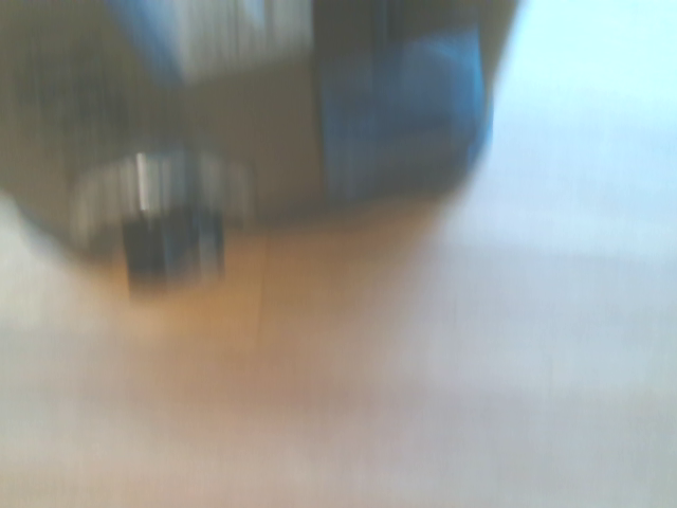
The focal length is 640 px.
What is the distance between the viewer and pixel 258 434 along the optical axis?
12.6cm

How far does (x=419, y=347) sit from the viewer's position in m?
0.129

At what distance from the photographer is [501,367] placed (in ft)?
0.420

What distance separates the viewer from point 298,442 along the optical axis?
0.412 ft
